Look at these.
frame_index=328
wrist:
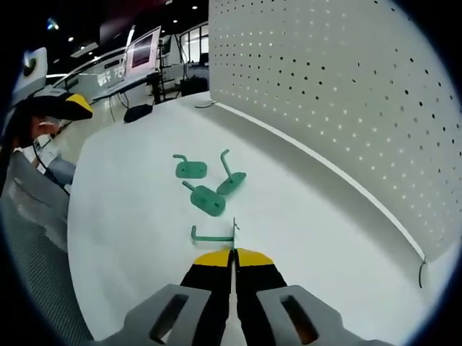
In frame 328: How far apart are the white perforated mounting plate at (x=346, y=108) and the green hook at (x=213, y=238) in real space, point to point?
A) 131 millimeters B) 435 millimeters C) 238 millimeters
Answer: C) 238 millimeters
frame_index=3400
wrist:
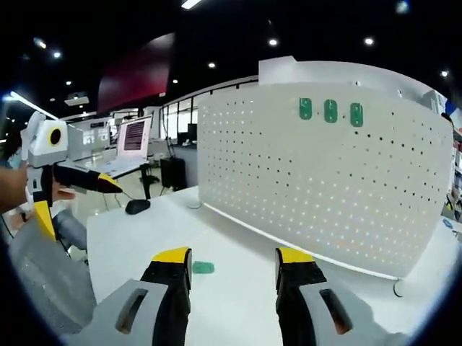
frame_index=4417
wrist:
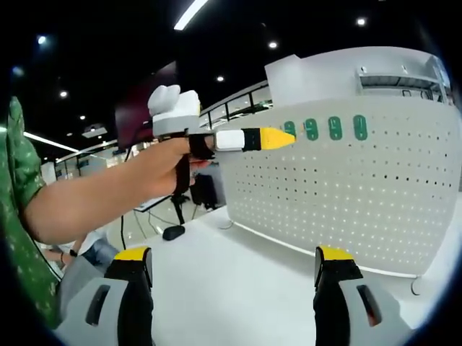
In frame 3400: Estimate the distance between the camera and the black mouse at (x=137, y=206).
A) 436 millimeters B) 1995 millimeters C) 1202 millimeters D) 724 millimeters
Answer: A) 436 millimeters
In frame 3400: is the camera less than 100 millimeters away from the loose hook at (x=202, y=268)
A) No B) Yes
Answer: A) No
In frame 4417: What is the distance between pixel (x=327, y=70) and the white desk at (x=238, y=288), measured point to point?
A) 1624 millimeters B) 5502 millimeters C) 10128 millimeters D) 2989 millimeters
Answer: D) 2989 millimeters
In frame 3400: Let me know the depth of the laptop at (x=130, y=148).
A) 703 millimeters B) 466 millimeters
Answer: A) 703 millimeters
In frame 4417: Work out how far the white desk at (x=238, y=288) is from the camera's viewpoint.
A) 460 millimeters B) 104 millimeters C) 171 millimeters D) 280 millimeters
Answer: D) 280 millimeters
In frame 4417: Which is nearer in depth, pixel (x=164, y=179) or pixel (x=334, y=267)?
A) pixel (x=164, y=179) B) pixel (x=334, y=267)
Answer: B) pixel (x=334, y=267)
